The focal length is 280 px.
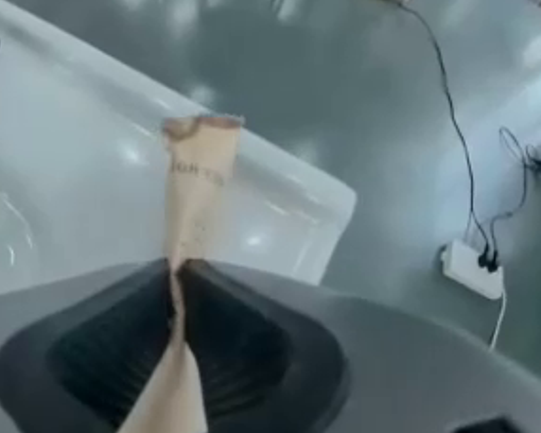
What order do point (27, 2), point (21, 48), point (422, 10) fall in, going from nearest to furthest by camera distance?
point (21, 48), point (27, 2), point (422, 10)

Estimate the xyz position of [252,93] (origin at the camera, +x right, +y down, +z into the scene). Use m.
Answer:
(-0.042, -0.361, 0.802)

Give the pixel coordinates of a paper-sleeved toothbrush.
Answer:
(195,184)

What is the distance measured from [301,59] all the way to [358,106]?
0.25 metres

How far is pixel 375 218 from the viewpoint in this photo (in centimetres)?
81.3

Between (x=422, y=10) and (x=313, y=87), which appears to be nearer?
(x=313, y=87)

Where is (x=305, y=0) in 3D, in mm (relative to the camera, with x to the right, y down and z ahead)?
(202, -876, 997)

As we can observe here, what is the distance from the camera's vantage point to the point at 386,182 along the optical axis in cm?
85.2

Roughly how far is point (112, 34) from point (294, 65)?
0.65 meters

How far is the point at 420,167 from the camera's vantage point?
908mm

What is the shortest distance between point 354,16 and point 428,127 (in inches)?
22.39

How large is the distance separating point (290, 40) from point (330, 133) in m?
0.39

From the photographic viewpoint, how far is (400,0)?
47.13 inches

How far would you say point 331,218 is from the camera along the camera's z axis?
0.579ft

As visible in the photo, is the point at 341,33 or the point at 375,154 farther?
the point at 341,33

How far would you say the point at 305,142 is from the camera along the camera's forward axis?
809 millimetres

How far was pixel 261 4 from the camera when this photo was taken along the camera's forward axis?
3.036 ft

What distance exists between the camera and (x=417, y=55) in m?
1.08

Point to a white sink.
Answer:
(48,155)
